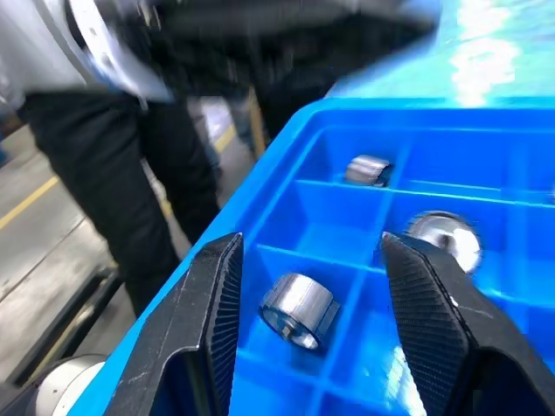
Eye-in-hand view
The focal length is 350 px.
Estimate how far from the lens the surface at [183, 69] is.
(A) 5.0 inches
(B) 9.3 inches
(A) 5.0 inches

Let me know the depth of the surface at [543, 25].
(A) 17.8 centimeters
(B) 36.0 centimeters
(B) 36.0 centimeters

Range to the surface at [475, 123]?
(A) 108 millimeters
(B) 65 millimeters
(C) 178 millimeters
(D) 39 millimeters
(C) 178 millimeters

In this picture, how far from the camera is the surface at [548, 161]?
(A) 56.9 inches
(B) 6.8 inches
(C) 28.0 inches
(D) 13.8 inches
(B) 6.8 inches

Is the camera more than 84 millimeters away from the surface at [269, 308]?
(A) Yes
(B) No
(A) Yes

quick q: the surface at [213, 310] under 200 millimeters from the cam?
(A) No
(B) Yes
(B) Yes

